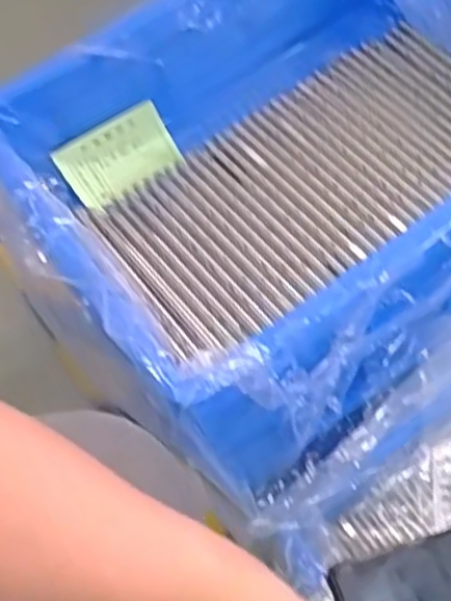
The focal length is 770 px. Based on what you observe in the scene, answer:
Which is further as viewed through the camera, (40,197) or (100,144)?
(100,144)

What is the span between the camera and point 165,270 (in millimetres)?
613

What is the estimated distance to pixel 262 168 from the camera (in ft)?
2.116

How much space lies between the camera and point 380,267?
1.629ft

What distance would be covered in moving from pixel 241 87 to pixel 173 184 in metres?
0.121

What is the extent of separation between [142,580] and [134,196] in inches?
16.68

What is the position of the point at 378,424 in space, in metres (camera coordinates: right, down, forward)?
(0.114, 0.092, 0.560)

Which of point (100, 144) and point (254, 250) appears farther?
point (100, 144)

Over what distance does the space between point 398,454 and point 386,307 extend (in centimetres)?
18.0

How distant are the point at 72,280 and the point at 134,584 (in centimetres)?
26.1

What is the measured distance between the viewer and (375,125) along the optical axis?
64.6 centimetres

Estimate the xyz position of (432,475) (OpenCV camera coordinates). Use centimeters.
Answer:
(18.5, 15.7, 66.9)

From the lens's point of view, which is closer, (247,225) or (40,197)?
(40,197)

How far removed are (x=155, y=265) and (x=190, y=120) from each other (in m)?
0.161

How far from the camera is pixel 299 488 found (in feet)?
1.852

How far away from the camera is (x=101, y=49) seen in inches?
24.68

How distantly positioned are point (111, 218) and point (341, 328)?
9.41 inches

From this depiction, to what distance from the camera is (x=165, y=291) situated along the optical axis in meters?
0.602

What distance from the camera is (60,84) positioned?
628mm

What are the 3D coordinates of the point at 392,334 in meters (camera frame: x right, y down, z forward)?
(0.127, 0.026, 0.577)

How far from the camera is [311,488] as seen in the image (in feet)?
1.849
